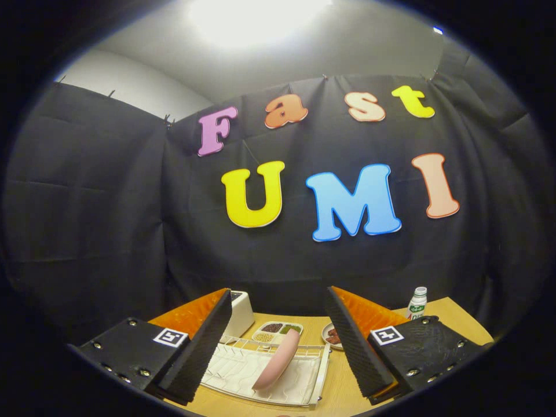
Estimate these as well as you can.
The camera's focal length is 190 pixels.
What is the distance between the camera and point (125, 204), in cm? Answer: I'd say 85 cm.
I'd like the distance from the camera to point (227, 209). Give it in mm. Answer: Its depth is about 922 mm.
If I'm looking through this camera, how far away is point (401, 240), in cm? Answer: Its depth is about 63 cm.
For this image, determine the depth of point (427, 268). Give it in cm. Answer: Around 56 cm.
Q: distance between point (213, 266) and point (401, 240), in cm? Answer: The distance is about 89 cm.
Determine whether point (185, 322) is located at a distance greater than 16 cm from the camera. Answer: No.
